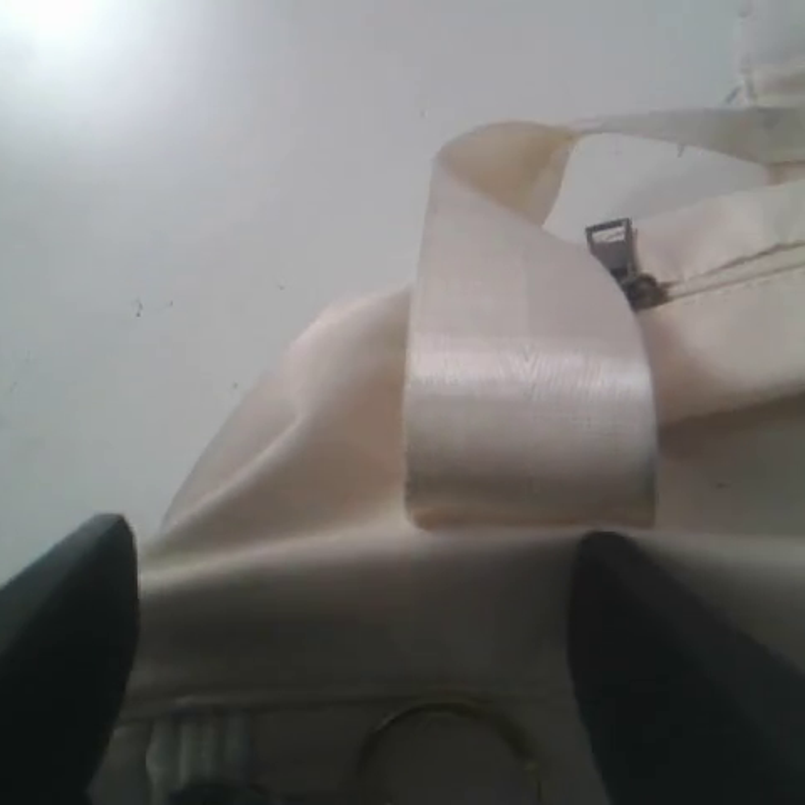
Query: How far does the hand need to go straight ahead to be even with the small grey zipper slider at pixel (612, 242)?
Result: 9.4 cm
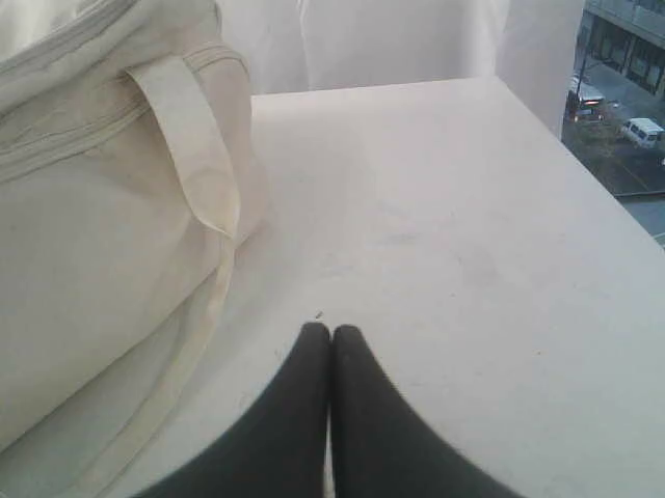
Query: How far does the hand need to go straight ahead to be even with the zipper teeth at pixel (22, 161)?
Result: 15.5 cm
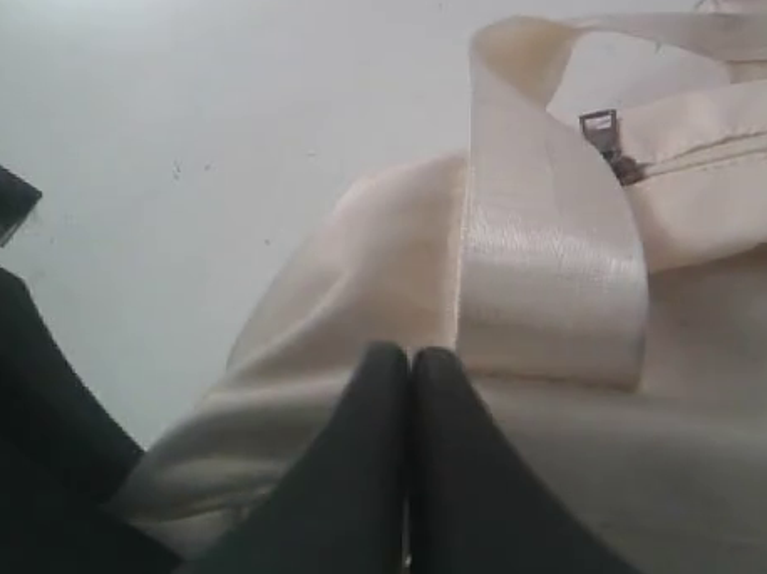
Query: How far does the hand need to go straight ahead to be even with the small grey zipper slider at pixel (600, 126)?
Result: 13.3 cm
